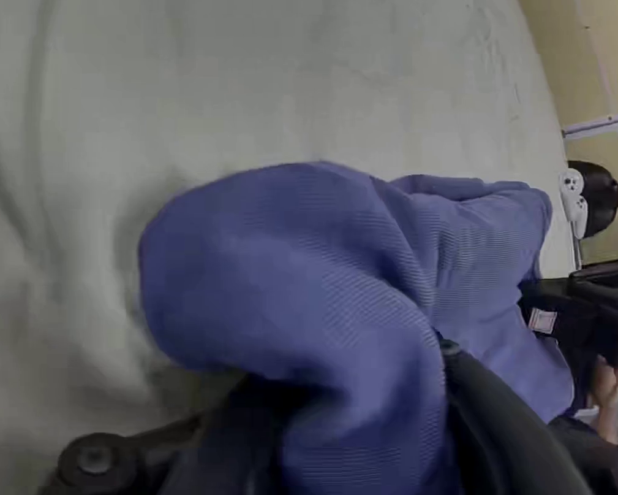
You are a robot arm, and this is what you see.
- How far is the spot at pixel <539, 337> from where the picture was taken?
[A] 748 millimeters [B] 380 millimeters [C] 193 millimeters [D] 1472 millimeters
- [C] 193 millimeters
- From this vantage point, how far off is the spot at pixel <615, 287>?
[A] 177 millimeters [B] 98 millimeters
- [A] 177 millimeters
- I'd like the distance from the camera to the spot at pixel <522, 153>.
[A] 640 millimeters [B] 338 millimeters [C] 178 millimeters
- [B] 338 millimeters
